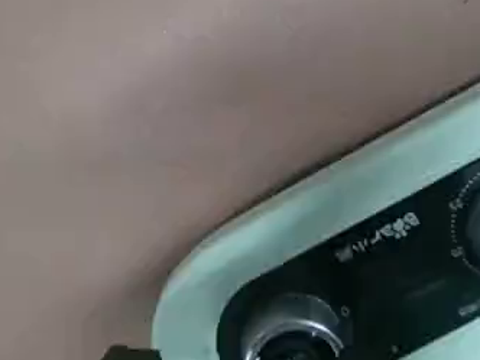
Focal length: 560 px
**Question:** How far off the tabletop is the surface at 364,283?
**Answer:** 5.3 centimetres.

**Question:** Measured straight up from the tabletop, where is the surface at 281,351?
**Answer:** 7.1 centimetres.

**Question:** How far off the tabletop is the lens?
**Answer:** 23.0 centimetres.

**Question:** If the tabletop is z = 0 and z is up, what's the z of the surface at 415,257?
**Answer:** 5.3 centimetres.

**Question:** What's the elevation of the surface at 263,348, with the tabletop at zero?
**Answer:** 7.1 centimetres.

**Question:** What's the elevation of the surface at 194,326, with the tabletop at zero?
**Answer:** 5.1 centimetres.

